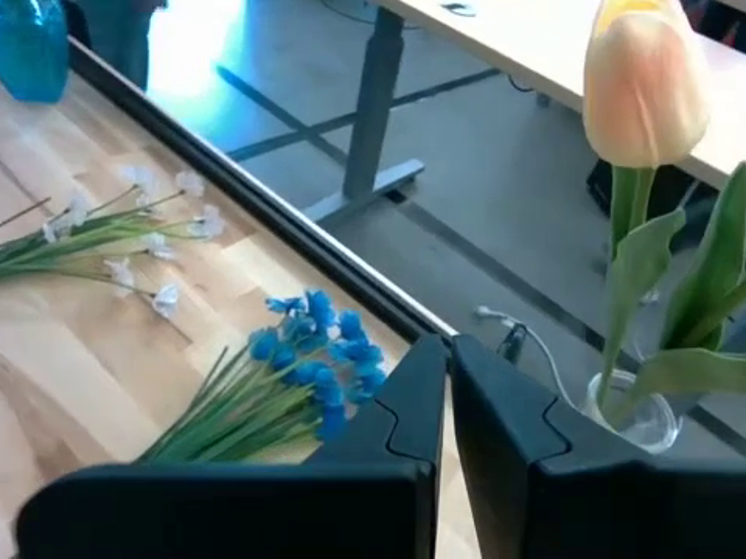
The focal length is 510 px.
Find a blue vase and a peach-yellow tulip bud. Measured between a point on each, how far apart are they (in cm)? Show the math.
Blue vase: at (16, 25), depth ≈ 48.2 cm
Peach-yellow tulip bud: at (645, 59), depth ≈ 11.8 cm
Difference across the image ≈ 47.2 cm
Depth difference = 48.2 − 11.8 = 36.4 cm
Straight-line distance = √(difference across the image² + depth difference²) = √(47.2² + 36.4²) = 59.6 cm
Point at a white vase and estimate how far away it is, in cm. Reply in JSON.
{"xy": [651, 429], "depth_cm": 24.9}
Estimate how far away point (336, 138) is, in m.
2.15
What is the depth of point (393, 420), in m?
0.07
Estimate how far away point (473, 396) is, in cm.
8.3
